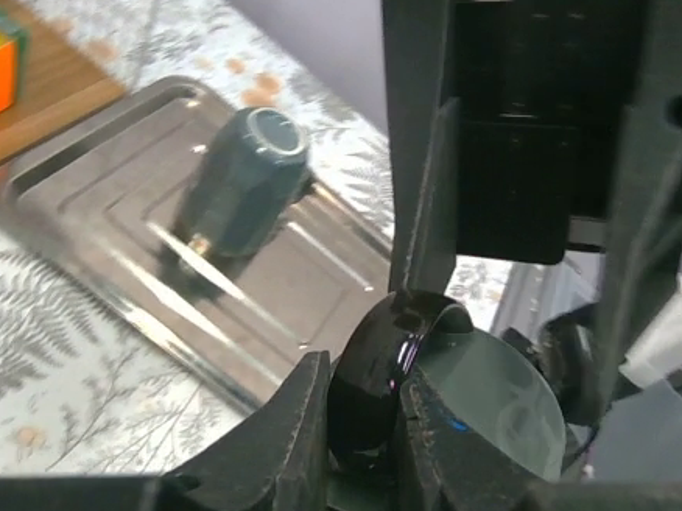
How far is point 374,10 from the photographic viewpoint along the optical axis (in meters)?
0.717

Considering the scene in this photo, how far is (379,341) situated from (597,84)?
0.359ft

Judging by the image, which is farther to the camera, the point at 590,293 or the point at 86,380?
the point at 590,293

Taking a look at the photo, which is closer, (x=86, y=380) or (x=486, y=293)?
(x=86, y=380)

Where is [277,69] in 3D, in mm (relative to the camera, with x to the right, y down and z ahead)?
(-72, -213, 722)

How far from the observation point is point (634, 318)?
16.7 centimetres

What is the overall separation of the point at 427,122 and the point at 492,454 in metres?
0.112

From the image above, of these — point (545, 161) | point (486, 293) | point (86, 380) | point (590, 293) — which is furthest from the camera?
point (590, 293)

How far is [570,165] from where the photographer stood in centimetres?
19.3

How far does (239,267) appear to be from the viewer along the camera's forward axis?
530 millimetres

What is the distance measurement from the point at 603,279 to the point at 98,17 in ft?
1.991

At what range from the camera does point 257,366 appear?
0.481 metres

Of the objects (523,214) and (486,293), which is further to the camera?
(486,293)

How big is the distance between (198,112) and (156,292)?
21.6cm

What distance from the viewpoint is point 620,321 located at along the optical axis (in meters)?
0.143

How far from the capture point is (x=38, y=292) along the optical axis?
431 millimetres

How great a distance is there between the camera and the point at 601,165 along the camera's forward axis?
0.193m

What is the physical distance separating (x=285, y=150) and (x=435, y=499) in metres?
0.420

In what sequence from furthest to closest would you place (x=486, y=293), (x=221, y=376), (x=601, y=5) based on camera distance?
(x=486, y=293), (x=221, y=376), (x=601, y=5)

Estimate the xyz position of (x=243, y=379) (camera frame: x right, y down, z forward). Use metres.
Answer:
(-0.074, 0.095, 0.467)

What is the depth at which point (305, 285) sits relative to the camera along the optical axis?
1.822 ft

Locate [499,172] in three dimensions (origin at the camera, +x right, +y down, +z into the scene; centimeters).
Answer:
(5.2, -2.7, 20.2)

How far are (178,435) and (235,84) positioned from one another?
15.48 inches
